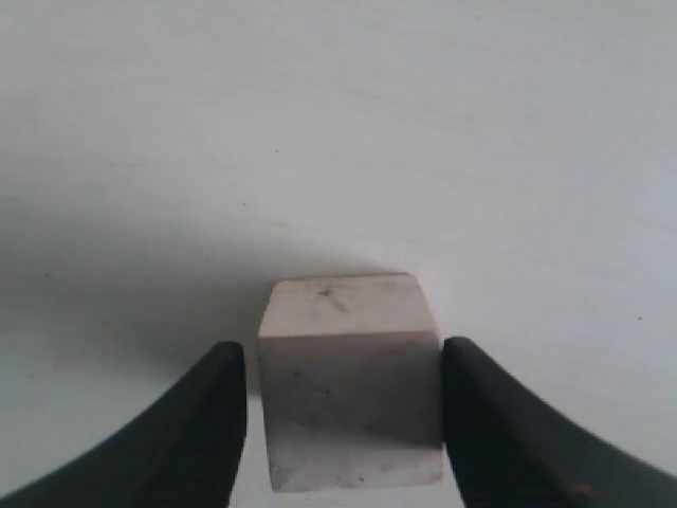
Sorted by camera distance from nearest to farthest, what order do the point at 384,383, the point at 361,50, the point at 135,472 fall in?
1. the point at 135,472
2. the point at 384,383
3. the point at 361,50

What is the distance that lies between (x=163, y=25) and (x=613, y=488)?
13.9 centimetres

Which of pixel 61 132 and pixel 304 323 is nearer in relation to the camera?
pixel 304 323

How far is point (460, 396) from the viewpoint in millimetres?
103

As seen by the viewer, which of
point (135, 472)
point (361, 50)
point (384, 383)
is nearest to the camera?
point (135, 472)

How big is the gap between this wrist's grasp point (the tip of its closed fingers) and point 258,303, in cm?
4.4

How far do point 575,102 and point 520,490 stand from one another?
0.105 metres

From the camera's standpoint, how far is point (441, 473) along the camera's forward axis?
0.395ft

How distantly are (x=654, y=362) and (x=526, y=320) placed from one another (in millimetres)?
40

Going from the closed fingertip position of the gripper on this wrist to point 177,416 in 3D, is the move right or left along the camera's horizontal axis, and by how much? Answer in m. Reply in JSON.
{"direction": "left", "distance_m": 0.027}

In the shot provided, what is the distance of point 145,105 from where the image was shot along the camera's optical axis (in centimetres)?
14.3

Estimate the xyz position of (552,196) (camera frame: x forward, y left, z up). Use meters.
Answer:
(0.146, -0.060, 0.011)

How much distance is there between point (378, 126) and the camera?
5.64 inches

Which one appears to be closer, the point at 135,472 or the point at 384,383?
the point at 135,472

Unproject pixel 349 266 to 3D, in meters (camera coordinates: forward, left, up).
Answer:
(0.151, -0.004, -0.009)

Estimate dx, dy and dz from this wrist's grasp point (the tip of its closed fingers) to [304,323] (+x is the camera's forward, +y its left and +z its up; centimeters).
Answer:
(0.0, 0.9, 1.3)

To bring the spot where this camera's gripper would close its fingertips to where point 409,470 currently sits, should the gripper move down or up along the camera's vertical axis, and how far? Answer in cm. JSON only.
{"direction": "down", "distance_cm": 2.0}

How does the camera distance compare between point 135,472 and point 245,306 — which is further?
point 245,306

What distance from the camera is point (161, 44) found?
140mm

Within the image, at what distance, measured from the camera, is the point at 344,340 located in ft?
0.374

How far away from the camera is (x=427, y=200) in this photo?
5.79 inches

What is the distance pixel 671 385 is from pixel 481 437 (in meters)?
0.100

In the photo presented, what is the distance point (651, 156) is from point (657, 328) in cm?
5.0

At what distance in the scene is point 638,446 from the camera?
0.530ft

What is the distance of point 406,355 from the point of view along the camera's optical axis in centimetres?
11.4

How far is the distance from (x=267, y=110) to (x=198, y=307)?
6.1 centimetres

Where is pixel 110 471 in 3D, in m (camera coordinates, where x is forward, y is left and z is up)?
(0.069, 0.030, -0.031)
